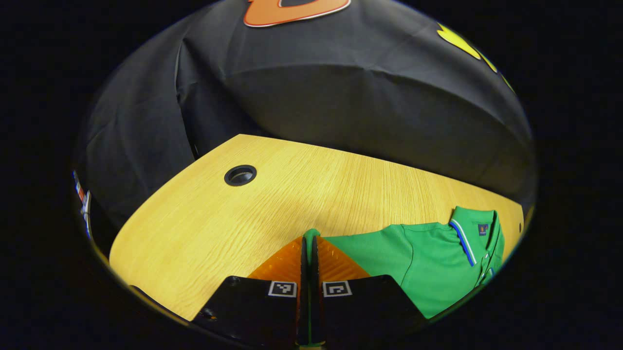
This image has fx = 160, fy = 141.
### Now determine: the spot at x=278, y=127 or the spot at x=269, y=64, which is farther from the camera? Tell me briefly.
The spot at x=278, y=127 is the more distant one.

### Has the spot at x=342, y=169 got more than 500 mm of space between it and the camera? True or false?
false

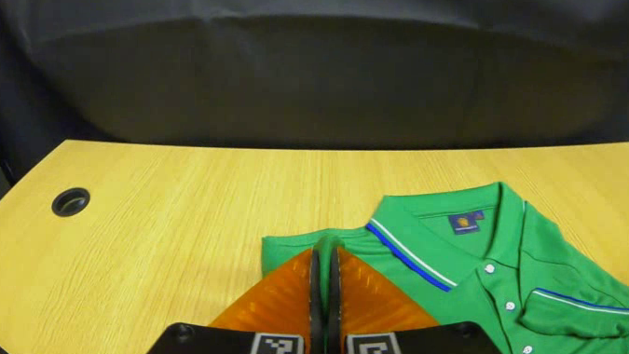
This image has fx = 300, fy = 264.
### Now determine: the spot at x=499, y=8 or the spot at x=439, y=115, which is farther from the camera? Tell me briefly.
The spot at x=439, y=115 is the more distant one.

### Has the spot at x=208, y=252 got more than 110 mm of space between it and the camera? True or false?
true

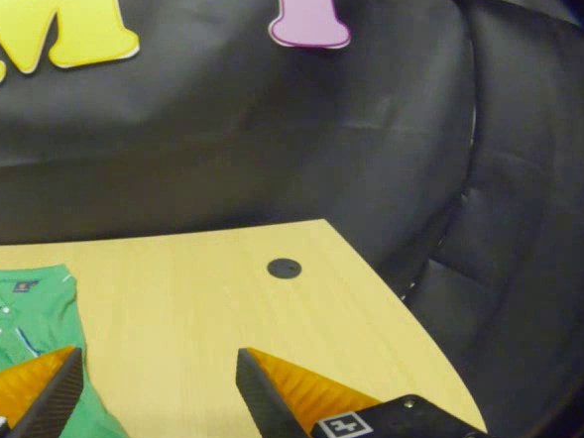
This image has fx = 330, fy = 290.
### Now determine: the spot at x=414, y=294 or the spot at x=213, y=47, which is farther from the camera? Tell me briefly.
The spot at x=414, y=294 is the more distant one.

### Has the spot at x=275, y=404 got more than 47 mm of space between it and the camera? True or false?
true

